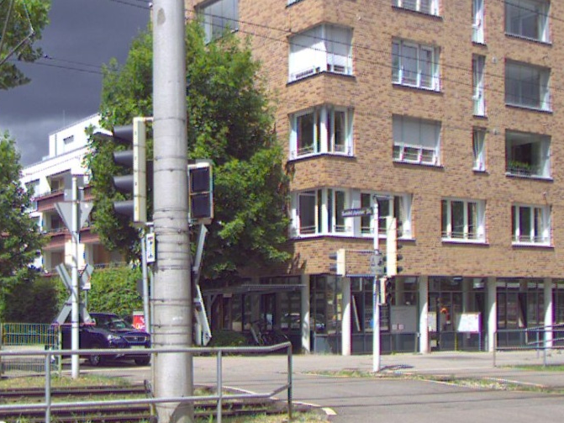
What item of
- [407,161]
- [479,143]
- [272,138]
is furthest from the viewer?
[479,143]

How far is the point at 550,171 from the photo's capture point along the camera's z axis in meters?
39.1

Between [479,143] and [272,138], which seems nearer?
[272,138]

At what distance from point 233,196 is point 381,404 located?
16.1 meters

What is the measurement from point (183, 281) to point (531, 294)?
32708 mm

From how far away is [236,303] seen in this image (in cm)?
3466

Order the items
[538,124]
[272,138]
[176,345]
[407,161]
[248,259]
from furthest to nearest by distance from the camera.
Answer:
[538,124] → [407,161] → [272,138] → [248,259] → [176,345]

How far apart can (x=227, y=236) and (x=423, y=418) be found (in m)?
17.8

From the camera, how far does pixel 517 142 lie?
4028cm

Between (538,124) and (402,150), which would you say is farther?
(538,124)

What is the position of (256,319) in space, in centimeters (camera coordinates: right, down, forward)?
(-95, 373, 3032)

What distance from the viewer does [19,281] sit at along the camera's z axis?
148 feet

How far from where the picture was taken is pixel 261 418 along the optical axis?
377 inches

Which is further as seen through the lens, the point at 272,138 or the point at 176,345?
the point at 272,138

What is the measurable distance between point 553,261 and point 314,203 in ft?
39.8

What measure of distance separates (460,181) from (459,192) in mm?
614

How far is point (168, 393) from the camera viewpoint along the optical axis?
27.6 feet

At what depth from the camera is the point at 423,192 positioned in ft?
110

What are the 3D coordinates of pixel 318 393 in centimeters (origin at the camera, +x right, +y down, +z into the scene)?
(55, 274, 1323)

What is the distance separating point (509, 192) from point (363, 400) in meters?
26.5

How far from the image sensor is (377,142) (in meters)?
32.2

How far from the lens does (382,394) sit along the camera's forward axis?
13.1 m

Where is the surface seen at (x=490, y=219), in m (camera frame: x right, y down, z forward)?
(8.05, 0.41, 36.13)
